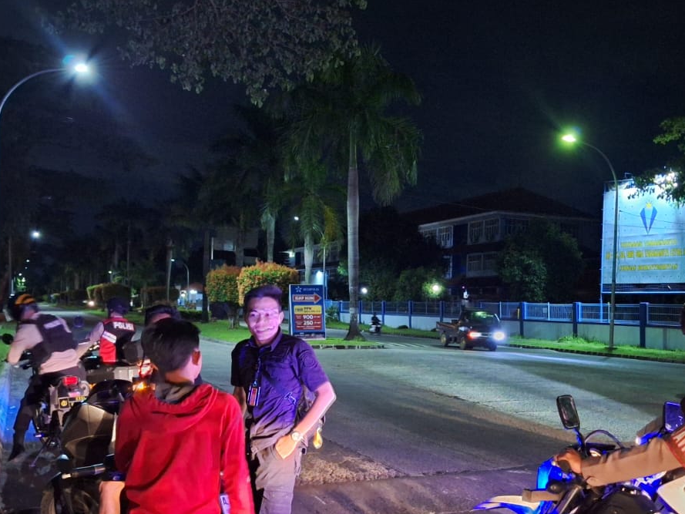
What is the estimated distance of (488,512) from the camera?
7.03 m

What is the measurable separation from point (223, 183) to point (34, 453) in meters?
42.1

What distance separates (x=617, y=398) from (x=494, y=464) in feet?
22.5

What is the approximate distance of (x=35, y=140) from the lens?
141ft

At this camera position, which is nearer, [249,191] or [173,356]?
[173,356]

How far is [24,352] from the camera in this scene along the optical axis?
27.2 feet

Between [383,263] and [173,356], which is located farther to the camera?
[383,263]

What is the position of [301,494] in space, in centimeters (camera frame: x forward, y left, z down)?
(752, 37, 219)

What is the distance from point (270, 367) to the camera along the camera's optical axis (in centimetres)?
442

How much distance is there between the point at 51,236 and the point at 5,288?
633 centimetres

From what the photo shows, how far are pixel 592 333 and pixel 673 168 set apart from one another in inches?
393

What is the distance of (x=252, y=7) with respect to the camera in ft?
30.0

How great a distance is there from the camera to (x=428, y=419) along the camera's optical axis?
12025mm

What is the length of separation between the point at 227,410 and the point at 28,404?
237 inches

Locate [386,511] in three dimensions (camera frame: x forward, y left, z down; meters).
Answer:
(6.94, -0.38, 2.19)

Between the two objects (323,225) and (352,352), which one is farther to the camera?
(323,225)

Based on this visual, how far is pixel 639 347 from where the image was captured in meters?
33.6

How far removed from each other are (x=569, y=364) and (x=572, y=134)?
10.1m

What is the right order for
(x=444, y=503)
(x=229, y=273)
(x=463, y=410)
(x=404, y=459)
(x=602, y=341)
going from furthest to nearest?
(x=229, y=273), (x=602, y=341), (x=463, y=410), (x=404, y=459), (x=444, y=503)

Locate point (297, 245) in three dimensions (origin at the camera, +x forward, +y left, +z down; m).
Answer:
(53.01, 2.79, -0.69)

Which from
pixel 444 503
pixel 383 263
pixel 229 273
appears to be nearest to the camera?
pixel 444 503

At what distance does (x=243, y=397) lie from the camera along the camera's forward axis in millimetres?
4523

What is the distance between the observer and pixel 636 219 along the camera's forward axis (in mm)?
36731
